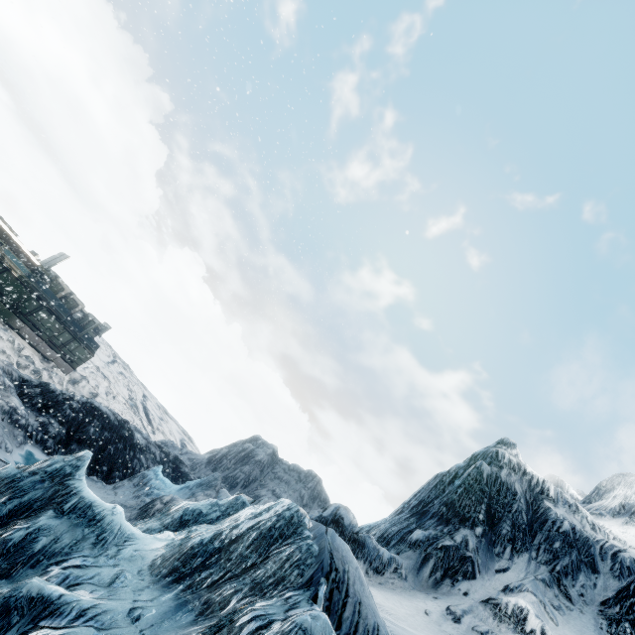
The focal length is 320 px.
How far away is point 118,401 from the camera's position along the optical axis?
39.2m

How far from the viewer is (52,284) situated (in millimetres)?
25953

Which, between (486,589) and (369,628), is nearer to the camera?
(369,628)

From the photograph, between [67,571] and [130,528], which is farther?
[130,528]

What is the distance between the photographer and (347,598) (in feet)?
14.3

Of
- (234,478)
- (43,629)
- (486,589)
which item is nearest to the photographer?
(43,629)

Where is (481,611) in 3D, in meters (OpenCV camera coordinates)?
(6.52, 11.68, 12.60)

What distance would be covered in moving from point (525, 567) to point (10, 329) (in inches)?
1466

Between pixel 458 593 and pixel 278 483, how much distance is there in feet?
84.6

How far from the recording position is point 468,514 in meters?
17.5

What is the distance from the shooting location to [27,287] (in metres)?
24.8

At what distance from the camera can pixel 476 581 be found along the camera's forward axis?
1423 centimetres

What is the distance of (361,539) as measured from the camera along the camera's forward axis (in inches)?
581

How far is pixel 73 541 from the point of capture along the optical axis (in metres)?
4.43

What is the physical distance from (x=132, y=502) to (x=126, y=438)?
902cm

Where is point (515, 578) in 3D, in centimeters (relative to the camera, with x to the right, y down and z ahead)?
(914, 1207, 1466)

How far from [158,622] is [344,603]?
2.34 m

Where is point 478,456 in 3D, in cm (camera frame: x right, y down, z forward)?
(1114, 963, 2194)

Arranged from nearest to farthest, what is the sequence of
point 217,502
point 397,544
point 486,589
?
point 217,502 → point 486,589 → point 397,544

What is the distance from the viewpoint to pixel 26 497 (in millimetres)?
4574

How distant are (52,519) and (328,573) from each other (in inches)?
156

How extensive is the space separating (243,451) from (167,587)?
36.0m

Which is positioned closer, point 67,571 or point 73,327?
point 67,571
